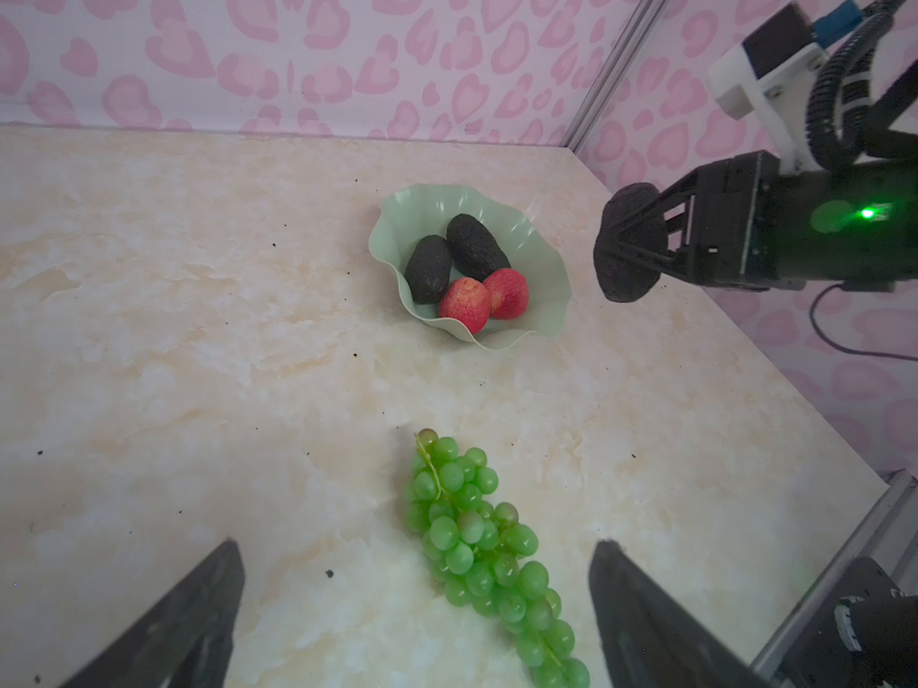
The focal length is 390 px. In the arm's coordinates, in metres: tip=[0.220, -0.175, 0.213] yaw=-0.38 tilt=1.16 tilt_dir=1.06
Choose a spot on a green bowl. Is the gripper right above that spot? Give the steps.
Green bowl: pixel (417, 211)
Where the gripper would land: (320, 633)
Offset right in the image ~ 0.052 m
Offset up in the image ~ 0.373 m
Image right, in the arm's axes = (cos(yaw), sin(yaw)) = (cos(-0.38), sin(-0.38)) = (0.929, -0.371)
Image up, in the arm's axes = (-sin(yaw), cos(yaw)) = (0.371, 0.929)
Move = offset right * image right + offset up * image up = 0.052 * (0.929, -0.371) + 0.373 * (0.371, 0.929) = (0.187, 0.327) m
New position = tip + move = (0.220, -0.175) + (0.187, 0.327) = (0.407, 0.152) m
Distance to move = sqrt(0.187**2 + 0.327**2) = 0.377 m
Lined up (within 0.02 m)? 0.377 >= 0.02, so no
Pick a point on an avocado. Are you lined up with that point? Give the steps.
Avocado: pixel (429, 264)
Where the gripper would land: (320, 633)
Offset right in the image ~ 0.064 m
Offset up in the image ~ 0.292 m
Image right, in the arm's axes = (cos(yaw), sin(yaw)) = (cos(-0.38), sin(-0.38)) = (0.929, -0.371)
Image up, in the arm's axes = (-sin(yaw), cos(yaw)) = (0.371, 0.929)
Move = offset right * image right + offset up * image up = 0.064 * (0.929, -0.371) + 0.292 * (0.371, 0.929) = (0.168, 0.248) m
New position = tip + move = (0.220, -0.175) + (0.168, 0.248) = (0.388, 0.073) m
Distance to move = sqrt(0.168**2 + 0.248**2) = 0.300 m
Lined up (within 0.02 m)? 0.300 >= 0.02, so no
